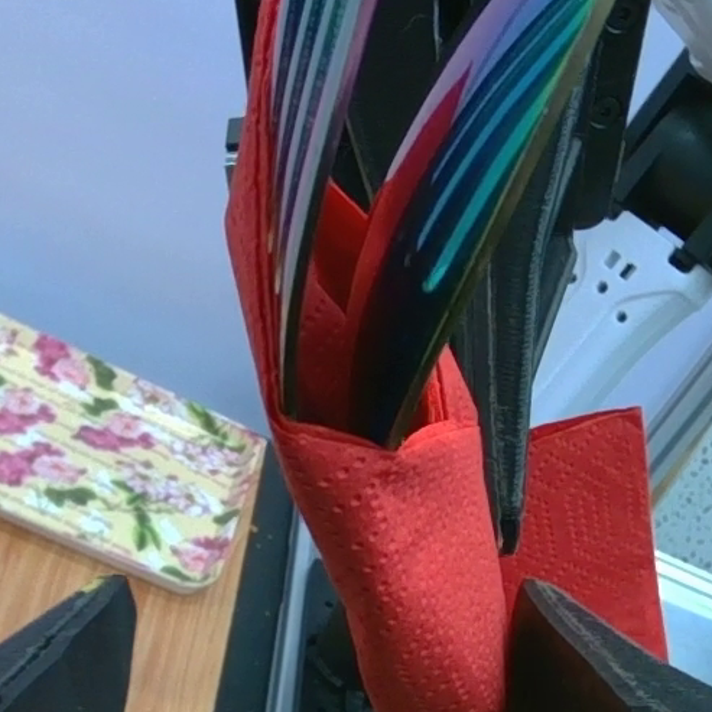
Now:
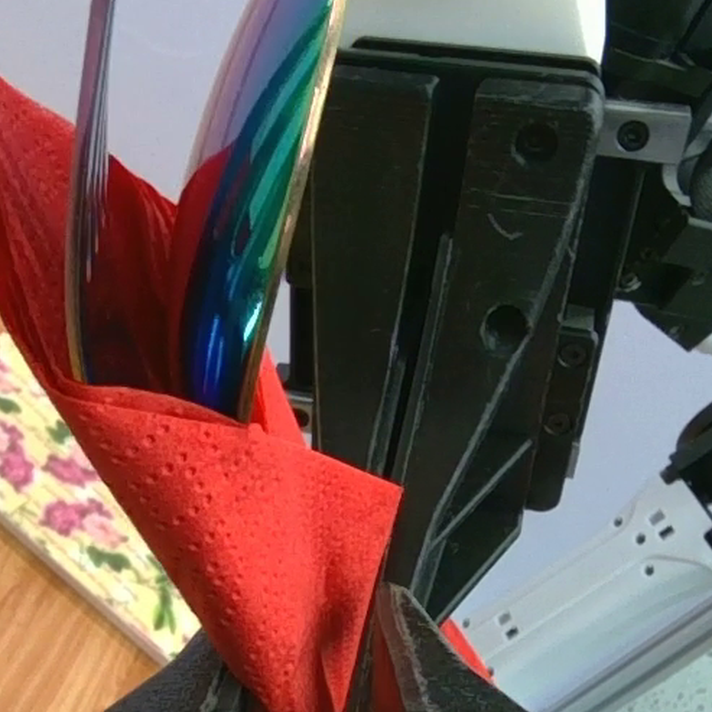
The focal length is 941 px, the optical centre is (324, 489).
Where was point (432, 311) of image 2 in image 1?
moved
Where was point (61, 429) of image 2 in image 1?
out of view
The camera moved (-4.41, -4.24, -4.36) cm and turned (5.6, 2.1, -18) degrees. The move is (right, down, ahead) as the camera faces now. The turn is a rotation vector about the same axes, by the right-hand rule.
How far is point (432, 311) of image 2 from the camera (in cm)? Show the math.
Same point in image 1: it moved, so can't triangulate
Depth ≈ 17.6 cm
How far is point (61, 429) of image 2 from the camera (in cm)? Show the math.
Same point in image 1: out of view, so can't triangulate
Depth ≈ 73.6 cm
